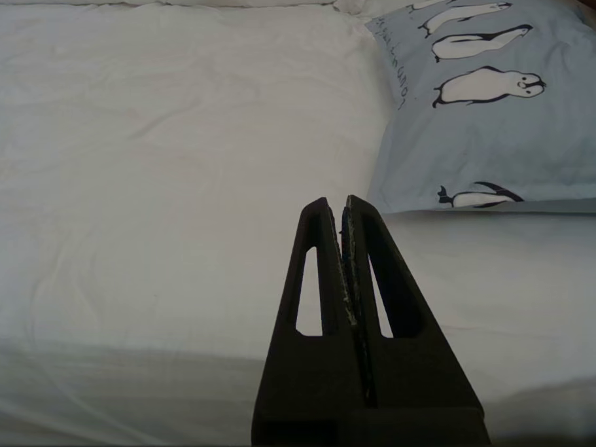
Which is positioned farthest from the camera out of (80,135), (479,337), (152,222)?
(80,135)

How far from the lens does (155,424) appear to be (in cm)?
41.5

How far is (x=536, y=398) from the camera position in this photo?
14.59 inches

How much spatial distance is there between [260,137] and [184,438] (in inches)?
15.91

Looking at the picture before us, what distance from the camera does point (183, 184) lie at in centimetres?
55.0

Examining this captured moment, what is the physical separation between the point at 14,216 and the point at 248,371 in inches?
13.47

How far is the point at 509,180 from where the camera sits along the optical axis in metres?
0.43

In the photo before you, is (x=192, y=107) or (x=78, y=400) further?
(x=192, y=107)

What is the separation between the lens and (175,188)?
0.54m

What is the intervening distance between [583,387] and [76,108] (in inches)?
30.66

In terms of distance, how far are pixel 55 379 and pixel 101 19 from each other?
93.1 cm

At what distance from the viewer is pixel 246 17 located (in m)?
1.04

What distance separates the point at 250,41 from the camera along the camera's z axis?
36.61 inches

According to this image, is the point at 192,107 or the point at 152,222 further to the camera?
the point at 192,107

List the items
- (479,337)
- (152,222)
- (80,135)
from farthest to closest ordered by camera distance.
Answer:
(80,135) > (152,222) > (479,337)

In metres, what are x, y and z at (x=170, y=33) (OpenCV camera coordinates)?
(-0.288, -0.430, 0.966)

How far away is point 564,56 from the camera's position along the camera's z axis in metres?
0.47

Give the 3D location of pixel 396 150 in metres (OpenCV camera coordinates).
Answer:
(0.111, -0.082, 0.474)

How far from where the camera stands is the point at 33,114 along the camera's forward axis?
68.8 cm

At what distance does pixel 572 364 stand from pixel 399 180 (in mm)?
235

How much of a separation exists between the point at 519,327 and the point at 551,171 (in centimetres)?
16.5

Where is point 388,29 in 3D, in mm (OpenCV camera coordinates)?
(165, -351, 762)
